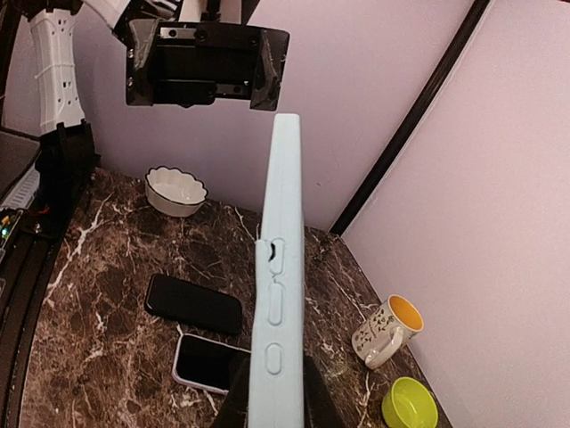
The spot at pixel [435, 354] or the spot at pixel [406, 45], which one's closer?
The spot at pixel [435, 354]
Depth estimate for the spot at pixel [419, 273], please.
68.6 centimetres
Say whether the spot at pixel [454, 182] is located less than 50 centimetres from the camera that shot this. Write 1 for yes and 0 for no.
0
